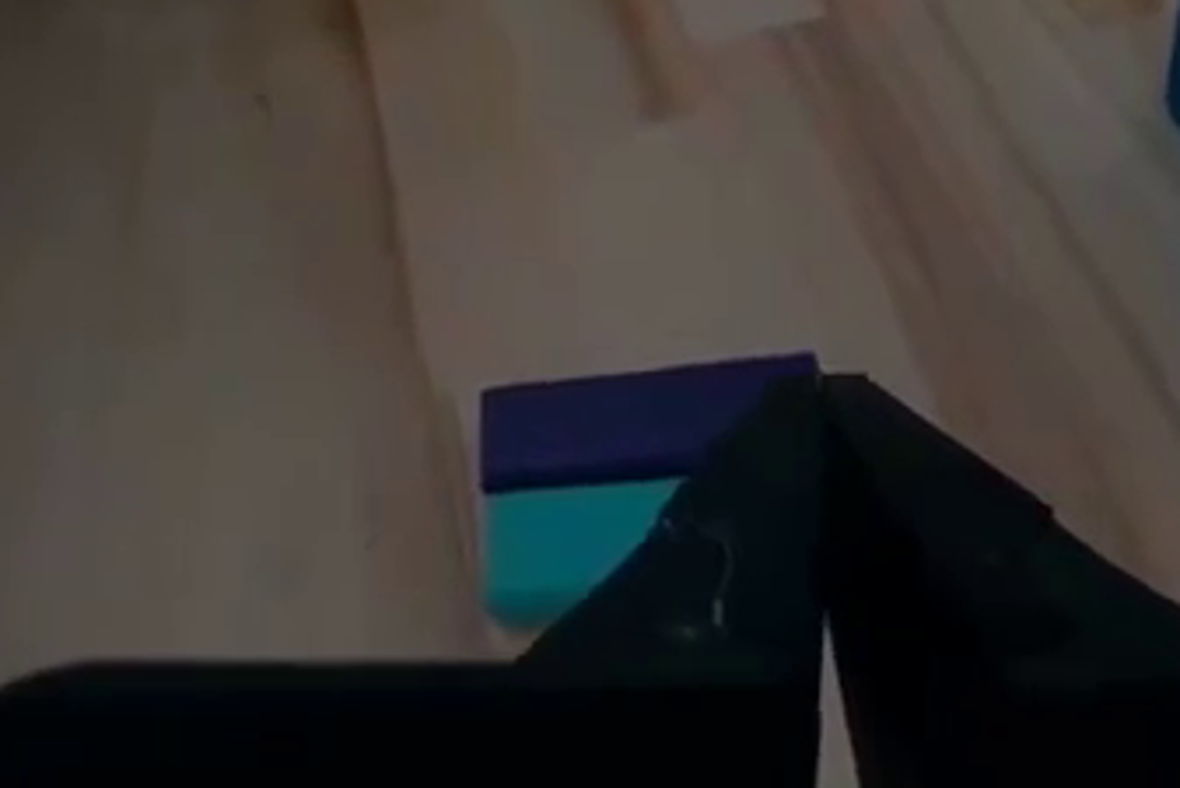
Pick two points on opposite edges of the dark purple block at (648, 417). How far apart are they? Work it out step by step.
True size ≈ 2.4 cm
Endpoints: (644, 374), (656, 478)
Size in the image = √((656 − 644)² + (478 − 374)²) = 105 px
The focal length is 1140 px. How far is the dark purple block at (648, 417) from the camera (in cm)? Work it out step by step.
Distance from the camera = focal length × true size ÷ size in the image = 1140 × 2.4 ÷ 105 = 26.1 cm
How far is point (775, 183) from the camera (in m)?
0.305
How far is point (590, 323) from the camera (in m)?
0.281
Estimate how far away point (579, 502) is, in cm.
24.1
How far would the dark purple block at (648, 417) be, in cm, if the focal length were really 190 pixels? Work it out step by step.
Distance from the camera = focal length × true size ÷ size in the image = 190 × 2.4 ÷ 105 = 4.3 cm
